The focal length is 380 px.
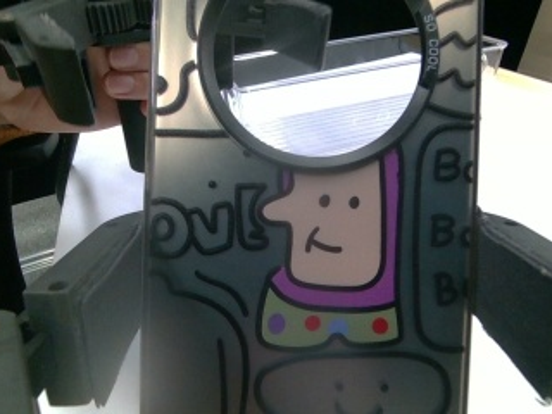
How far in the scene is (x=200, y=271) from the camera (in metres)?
0.080

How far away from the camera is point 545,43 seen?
1385 mm

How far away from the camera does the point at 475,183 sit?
0.256 feet

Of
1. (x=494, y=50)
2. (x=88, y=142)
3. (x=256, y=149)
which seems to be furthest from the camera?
(x=88, y=142)

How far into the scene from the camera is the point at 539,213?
0.260 meters

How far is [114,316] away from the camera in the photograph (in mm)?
72

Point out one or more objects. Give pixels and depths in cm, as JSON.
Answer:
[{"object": "case", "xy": [313, 257], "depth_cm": 7.8}]

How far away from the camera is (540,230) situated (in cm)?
24.6

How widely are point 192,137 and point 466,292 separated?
6.7 centimetres

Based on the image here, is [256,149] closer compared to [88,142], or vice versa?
[256,149]

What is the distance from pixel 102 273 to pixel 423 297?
64mm

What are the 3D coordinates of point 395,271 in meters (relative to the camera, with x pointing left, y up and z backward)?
(-0.025, -0.013, -0.078)

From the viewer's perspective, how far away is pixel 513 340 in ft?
0.252

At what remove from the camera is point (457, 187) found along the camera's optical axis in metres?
0.077

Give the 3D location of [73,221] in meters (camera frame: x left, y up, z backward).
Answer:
(0.164, -0.012, -0.299)

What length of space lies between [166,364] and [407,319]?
0.052m

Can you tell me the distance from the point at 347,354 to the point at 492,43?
0.378m
